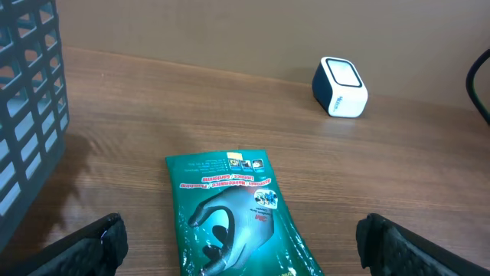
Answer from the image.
For alignment with the green glove package at (229, 211), is a left correction of the hand required?
Answer:
yes
For alignment with the grey plastic basket at (27, 91), is a left correction of the hand required?
Answer:
yes
In the gripper's own coordinates, how far up or down is the grey plastic basket at (27, 91) from its approach axis?
Answer:
Target offset 0.6 inches up.
Is the green glove package at (229, 211) beyond where the jaws end up after a 10 inches advance along their pointing direction?
Answer:
no
